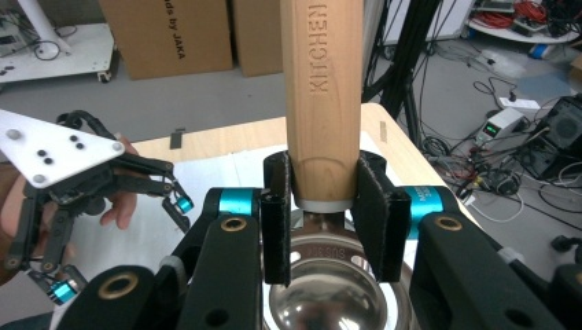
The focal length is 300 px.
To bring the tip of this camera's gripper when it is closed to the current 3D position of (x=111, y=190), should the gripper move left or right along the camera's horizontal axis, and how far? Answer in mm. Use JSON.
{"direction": "left", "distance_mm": 172}

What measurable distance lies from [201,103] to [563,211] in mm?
1834

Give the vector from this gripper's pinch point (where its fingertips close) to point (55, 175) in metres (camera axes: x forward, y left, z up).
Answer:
(0.101, 0.178, -0.001)

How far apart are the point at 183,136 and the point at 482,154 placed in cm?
146.7

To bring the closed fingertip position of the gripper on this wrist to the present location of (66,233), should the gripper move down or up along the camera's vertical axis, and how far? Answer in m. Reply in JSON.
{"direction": "down", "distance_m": 0.050}

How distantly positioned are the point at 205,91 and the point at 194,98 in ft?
0.287

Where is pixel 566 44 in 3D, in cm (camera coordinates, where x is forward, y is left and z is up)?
(236.6, -219.3, 95.4)

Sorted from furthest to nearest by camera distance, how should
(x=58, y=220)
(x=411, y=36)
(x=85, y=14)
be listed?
(x=85, y=14) → (x=411, y=36) → (x=58, y=220)

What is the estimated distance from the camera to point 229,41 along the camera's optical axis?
1.794 metres

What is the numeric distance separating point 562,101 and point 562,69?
1333 mm

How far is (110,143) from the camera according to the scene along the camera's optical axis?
0.229 meters

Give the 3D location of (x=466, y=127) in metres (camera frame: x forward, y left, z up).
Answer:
(1.682, -0.994, 0.212)

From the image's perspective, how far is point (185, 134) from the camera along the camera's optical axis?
23.15 inches

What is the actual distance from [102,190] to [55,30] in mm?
2144

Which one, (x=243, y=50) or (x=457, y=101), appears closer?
(x=243, y=50)

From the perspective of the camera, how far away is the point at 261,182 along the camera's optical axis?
1.613 ft

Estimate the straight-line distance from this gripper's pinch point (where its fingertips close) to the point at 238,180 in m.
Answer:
0.390

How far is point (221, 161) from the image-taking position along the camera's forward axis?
20.36 inches

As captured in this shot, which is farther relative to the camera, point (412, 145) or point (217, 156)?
point (412, 145)

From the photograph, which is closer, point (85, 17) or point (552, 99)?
point (552, 99)

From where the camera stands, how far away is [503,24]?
2.287 m

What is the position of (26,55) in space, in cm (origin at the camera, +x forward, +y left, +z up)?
(176.3, 156.8, 64.7)

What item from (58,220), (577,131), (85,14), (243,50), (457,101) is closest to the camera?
(58,220)

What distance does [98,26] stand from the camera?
2.049 metres

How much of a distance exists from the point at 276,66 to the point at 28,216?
1.760 meters

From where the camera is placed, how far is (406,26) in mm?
1124

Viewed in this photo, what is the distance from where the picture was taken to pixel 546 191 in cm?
137.3
